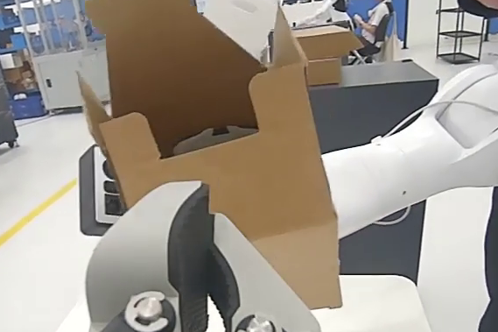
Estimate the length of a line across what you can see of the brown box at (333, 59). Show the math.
Physical span ~ 16.3 cm
Endpoints: (325, 25), (339, 82)
Span in the image = sqrt((339 - 325)**2 + (82 - 25)**2) = 59 px
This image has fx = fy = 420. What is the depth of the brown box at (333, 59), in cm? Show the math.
Distance from the camera = focal length * physical span / span in the image = 420 * 16.3 / 59 = 116.0 cm
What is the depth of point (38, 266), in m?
2.246
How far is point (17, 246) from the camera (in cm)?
249.9
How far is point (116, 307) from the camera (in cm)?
9.6
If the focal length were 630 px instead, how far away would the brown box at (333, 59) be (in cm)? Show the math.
Distance from the camera = focal length * physical span / span in the image = 630 * 16.3 / 59 = 174.1 cm
